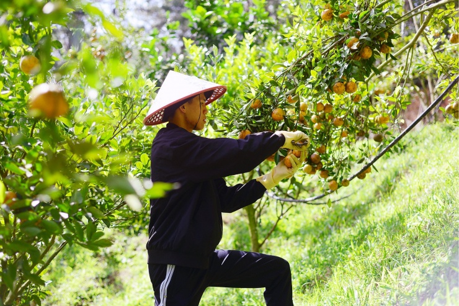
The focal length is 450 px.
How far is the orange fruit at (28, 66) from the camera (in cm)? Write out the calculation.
Endpoints: (19, 65), (40, 65)
Real size ~ 7.9 cm
Size in pixels = 40 - 19 = 21 px
Distance = focal length * real size / size in pixels = 450 * 7.9 / 21 = 169.3 cm
